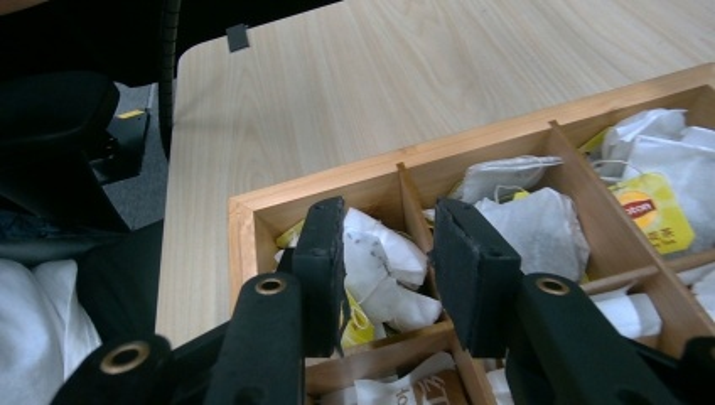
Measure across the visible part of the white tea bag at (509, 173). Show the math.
Actual size ≈ 4.6 cm
Opposite edges: (456, 189), (561, 158)
Apparent size = √((561 − 456)² + (189 − 158)²) = 109 px
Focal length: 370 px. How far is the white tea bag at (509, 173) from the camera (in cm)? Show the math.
Distance from the camera = focal length × actual size ÷ apparent size = 370 × 4.6 ÷ 109 = 15.6 cm
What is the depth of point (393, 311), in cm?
13.6
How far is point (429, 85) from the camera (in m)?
0.295
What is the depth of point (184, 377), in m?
0.061
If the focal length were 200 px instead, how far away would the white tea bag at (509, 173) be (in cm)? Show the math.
Distance from the camera = focal length × actual size ÷ apparent size = 200 × 4.6 ÷ 109 = 8.4 cm
